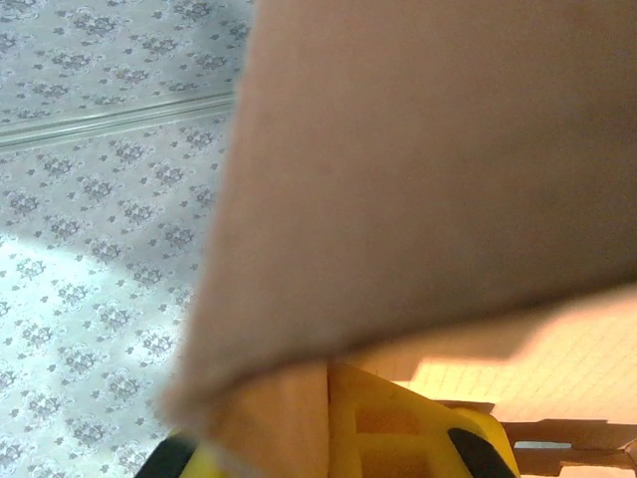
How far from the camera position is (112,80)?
628 millimetres

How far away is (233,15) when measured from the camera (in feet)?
1.805

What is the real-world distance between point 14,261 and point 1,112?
9.93 inches

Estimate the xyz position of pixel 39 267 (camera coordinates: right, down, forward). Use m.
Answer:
(-0.487, 0.048, 0.668)

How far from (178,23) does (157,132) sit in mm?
229

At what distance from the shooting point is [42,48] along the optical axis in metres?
0.534

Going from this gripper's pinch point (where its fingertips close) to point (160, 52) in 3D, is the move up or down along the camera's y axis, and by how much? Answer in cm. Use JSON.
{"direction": "up", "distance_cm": 32.2}

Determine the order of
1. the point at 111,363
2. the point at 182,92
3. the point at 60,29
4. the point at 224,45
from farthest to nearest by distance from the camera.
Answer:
1. the point at 182,92
2. the point at 111,363
3. the point at 224,45
4. the point at 60,29

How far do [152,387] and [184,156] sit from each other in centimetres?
40.5

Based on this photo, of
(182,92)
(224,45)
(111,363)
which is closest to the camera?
(224,45)

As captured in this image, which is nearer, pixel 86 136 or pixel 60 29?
pixel 60 29

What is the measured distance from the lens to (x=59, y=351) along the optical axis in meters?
0.645

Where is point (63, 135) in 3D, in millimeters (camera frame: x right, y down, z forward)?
(-469, -189, 703)

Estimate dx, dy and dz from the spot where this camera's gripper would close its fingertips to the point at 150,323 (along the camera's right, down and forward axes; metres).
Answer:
(-0.289, 0.107, 0.566)

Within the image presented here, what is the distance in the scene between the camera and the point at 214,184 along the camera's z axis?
70.6 centimetres

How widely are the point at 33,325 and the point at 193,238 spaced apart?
30.2 cm

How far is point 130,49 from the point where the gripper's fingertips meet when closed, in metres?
0.639

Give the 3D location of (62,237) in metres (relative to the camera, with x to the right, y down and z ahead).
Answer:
(-0.454, -0.003, 0.679)

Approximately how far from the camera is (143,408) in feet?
2.080

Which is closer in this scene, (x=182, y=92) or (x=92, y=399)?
(x=92, y=399)

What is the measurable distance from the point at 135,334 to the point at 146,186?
0.260 meters

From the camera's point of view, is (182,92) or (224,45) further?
(182,92)

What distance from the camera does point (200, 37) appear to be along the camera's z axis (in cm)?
57.8

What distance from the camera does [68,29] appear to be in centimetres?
51.2

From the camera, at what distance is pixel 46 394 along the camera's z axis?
63.2 cm

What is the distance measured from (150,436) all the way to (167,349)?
0.459ft
